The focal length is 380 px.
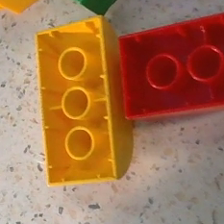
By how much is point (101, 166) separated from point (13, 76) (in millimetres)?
77

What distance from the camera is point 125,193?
0.535 ft

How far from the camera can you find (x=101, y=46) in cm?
14.6

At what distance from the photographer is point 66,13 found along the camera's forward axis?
184 millimetres

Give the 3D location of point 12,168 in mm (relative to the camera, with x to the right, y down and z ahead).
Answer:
(-48, 28, 192)

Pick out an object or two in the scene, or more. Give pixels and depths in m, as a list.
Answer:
- red lego [212,63]: 0.132 m
- yellow lego [81,102]: 0.154 m

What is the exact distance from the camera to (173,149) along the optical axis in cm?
15.5

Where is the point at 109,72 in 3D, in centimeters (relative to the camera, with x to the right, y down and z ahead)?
(-0.1, -1.5, 14.5)

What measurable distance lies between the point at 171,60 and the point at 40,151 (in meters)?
0.083

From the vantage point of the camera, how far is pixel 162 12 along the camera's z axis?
162mm

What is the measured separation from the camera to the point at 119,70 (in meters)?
0.152

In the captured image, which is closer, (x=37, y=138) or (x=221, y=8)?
(x=221, y=8)

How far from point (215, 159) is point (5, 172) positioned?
0.106m

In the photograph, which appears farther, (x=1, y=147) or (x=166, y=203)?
(x=1, y=147)

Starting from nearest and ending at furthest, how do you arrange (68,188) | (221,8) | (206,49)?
1. (206,49)
2. (221,8)
3. (68,188)

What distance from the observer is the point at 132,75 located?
143 millimetres

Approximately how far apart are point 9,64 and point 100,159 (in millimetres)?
81

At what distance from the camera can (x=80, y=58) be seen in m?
0.157
